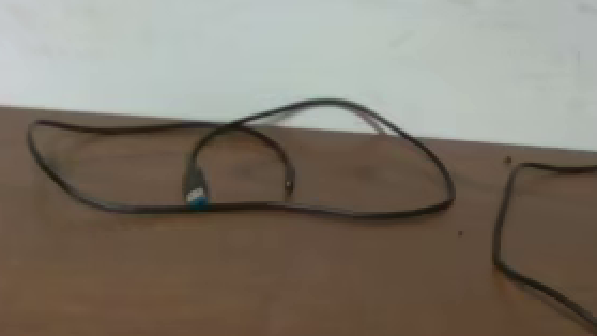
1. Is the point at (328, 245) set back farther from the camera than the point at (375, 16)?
no
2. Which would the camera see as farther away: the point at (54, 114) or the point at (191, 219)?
the point at (54, 114)
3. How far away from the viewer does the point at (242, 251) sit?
0.435m
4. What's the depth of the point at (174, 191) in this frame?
0.498m
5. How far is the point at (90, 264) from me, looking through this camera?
0.415m
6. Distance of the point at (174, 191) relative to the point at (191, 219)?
0.039m
